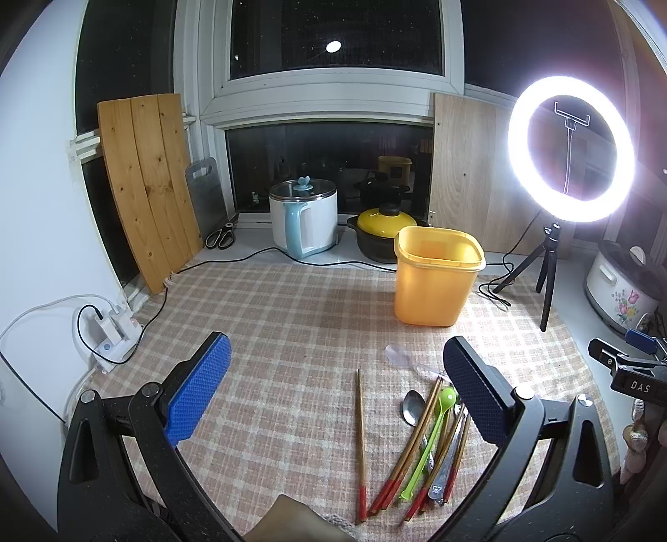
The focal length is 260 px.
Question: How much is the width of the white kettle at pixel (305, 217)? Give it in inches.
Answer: I'd say 6.3 in.

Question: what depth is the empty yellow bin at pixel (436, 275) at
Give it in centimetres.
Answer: Its depth is about 34.8 cm.

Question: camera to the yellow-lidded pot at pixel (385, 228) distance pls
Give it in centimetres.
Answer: Looks like 54.7 cm.

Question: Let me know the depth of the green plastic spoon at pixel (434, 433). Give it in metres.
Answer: It's roughly 0.250 m from the lens.

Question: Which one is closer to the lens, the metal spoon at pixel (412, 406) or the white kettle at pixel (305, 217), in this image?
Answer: Pretty sure it's the metal spoon.

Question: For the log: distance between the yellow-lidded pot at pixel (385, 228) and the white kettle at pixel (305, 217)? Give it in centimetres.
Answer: Around 17.6 cm.

